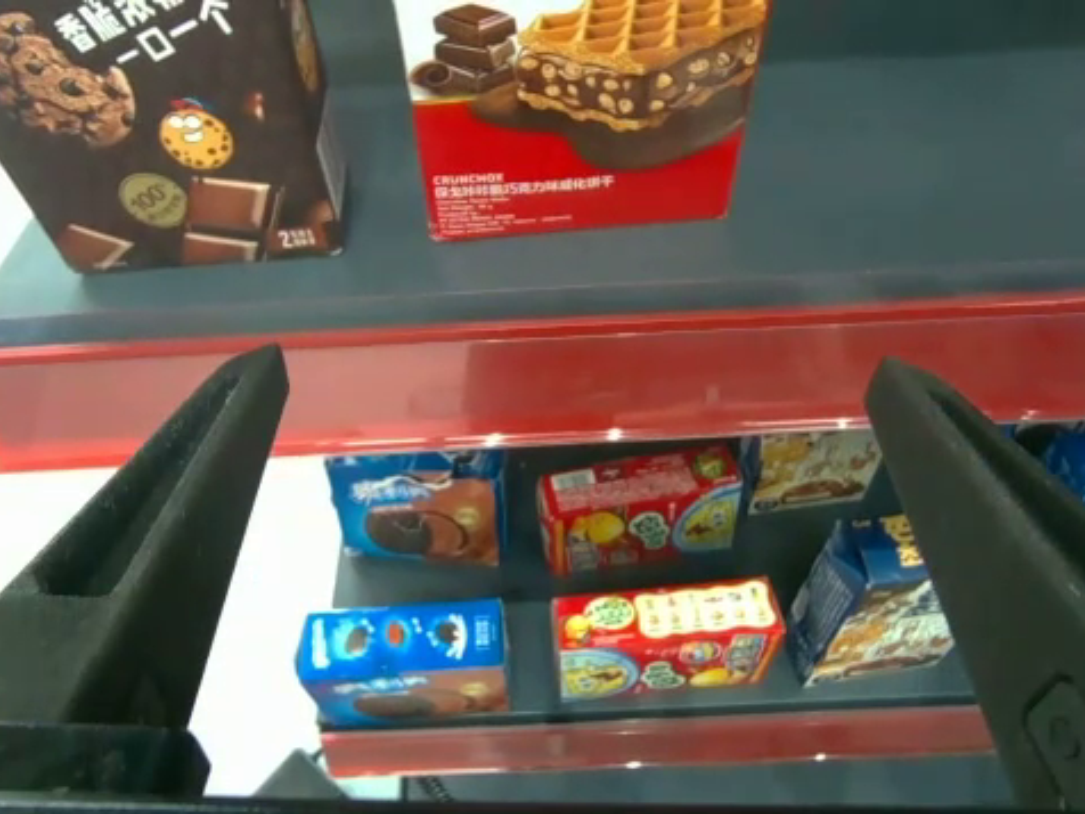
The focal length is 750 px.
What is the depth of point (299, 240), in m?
0.239
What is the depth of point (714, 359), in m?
0.232
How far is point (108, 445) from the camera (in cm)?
24.3
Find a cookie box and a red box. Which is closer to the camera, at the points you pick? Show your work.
Cookie box: pixel (144, 106), depth ≈ 19.9 cm
Red box: pixel (666, 637), depth ≈ 47.6 cm
Depths: 19.9 < 47.6
Answer: cookie box
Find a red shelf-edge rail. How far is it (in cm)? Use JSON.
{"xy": [1077, 354], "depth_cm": 23.2}
